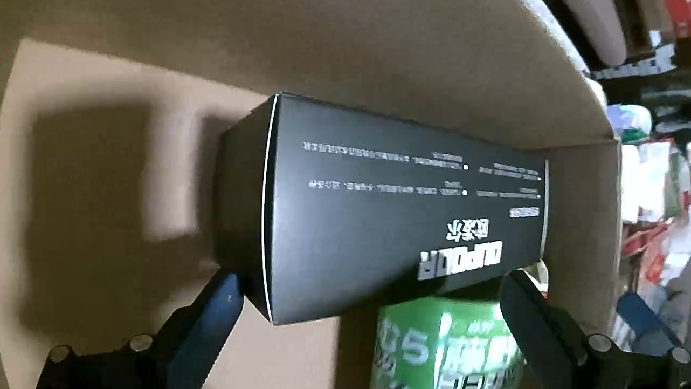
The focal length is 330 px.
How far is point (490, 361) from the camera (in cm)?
14.5
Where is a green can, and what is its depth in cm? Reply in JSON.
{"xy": [447, 359], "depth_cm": 14.6}
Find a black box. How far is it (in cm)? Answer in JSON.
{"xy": [339, 208], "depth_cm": 10.3}
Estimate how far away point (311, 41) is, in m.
0.11
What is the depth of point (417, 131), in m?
0.12
